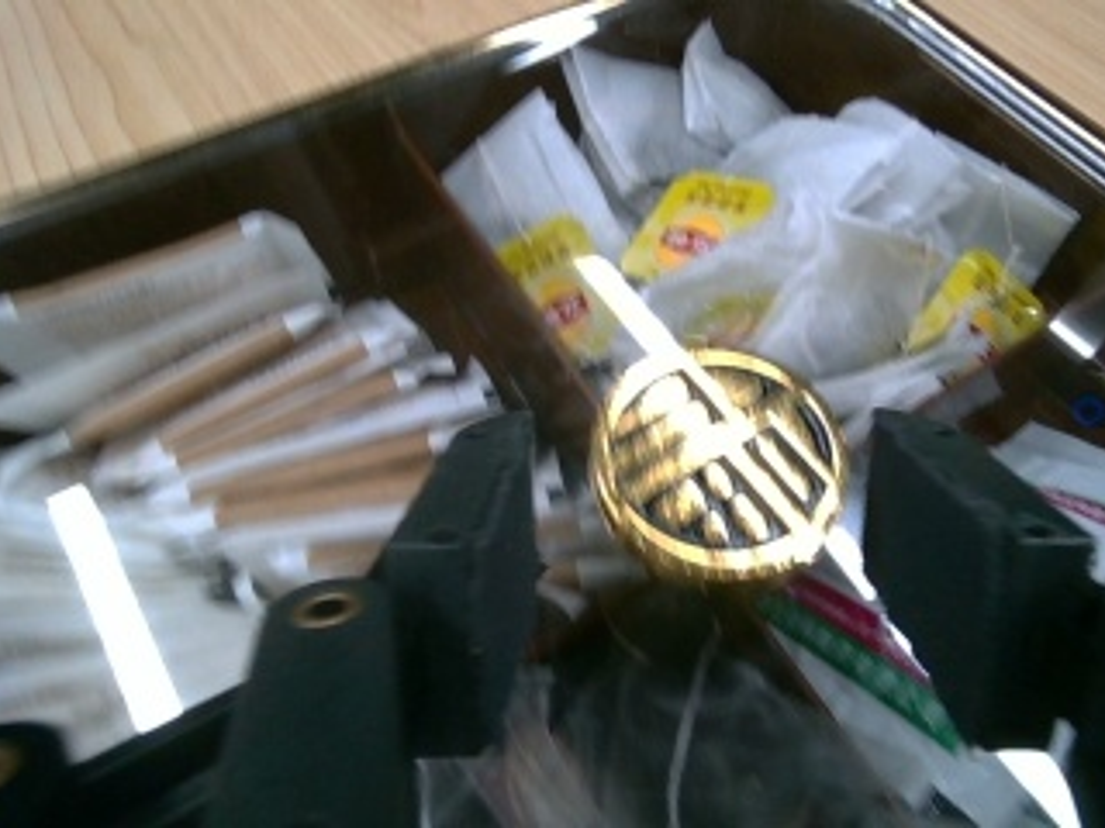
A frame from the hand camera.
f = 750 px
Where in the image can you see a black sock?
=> can't see any black sock
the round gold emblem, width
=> 3.1 cm
